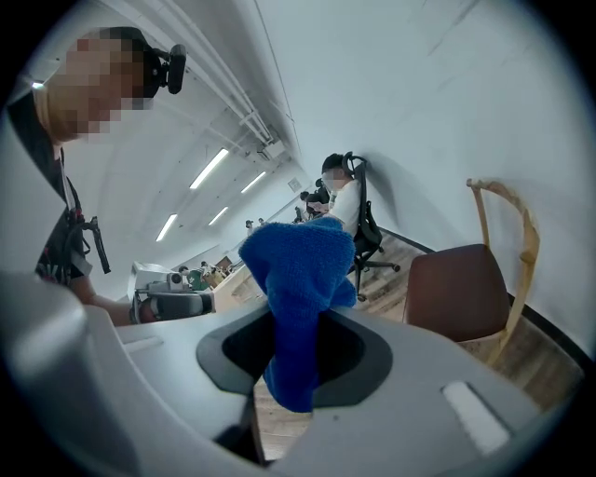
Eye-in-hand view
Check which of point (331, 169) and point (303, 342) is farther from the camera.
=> point (331, 169)
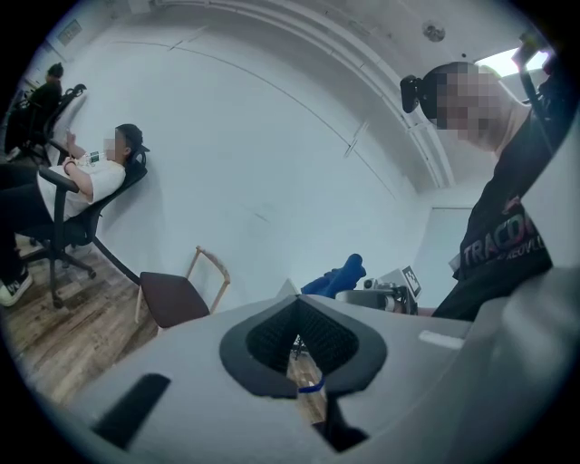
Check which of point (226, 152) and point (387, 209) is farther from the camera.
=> point (387, 209)
